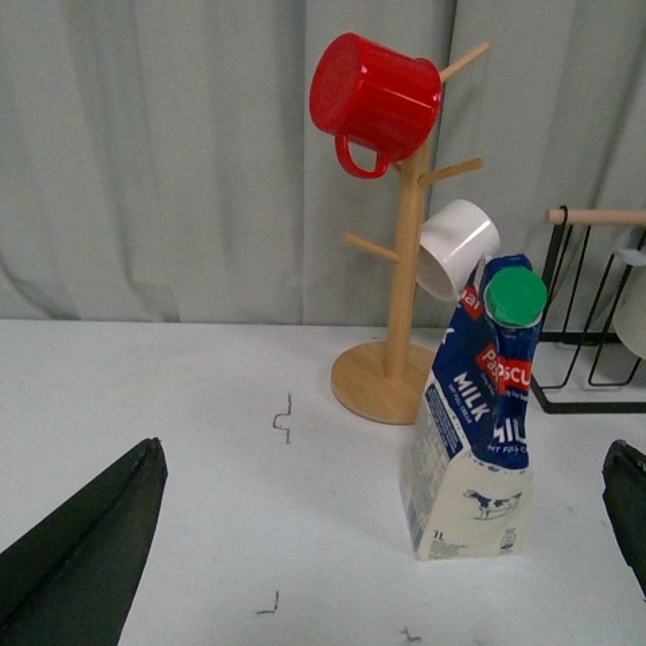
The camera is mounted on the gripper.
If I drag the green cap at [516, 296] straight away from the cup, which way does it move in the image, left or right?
right

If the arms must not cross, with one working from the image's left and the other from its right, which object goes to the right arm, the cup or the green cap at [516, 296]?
the green cap

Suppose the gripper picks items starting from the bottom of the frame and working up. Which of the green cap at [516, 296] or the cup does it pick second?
the cup

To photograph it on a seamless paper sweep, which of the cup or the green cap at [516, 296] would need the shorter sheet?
the green cap

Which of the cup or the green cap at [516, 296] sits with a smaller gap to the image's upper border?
the cup

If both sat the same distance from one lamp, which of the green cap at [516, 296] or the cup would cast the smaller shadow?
the green cap

